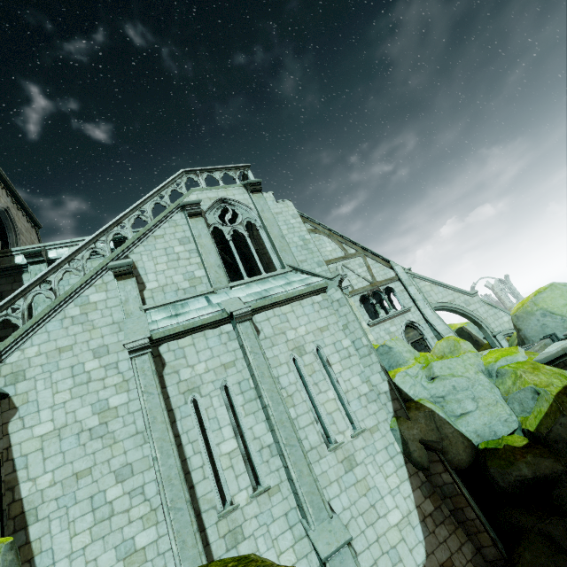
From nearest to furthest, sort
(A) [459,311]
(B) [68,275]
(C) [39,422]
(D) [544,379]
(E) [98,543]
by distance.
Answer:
(E) [98,543] < (C) [39,422] < (D) [544,379] < (B) [68,275] < (A) [459,311]

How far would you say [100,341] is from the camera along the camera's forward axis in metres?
9.34

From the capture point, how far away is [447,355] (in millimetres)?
11125

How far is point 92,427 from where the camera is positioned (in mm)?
8227

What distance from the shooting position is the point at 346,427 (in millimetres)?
9117

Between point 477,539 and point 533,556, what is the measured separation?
127 cm

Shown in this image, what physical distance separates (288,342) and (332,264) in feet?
28.9

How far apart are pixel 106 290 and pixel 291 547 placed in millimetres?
9681

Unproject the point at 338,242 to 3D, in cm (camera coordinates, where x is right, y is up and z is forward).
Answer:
(363, 270, 1859)

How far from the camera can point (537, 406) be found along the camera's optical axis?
8328mm

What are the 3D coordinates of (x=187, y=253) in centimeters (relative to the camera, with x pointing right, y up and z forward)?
(-397, 123, 1170)

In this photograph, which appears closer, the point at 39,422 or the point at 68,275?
the point at 39,422

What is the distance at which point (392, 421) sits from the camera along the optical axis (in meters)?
9.52

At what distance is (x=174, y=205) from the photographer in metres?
12.4

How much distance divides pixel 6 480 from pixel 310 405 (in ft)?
27.1

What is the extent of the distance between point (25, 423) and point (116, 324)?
3419 mm

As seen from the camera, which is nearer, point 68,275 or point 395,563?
point 395,563

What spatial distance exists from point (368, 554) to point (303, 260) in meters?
12.3

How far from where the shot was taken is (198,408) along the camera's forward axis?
916 cm

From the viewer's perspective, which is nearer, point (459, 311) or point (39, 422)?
point (39, 422)

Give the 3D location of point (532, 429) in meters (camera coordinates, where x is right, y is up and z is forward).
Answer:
(7.18, -4.21, 8.19)

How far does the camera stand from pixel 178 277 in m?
11.1

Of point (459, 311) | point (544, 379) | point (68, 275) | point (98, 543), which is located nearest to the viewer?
point (98, 543)
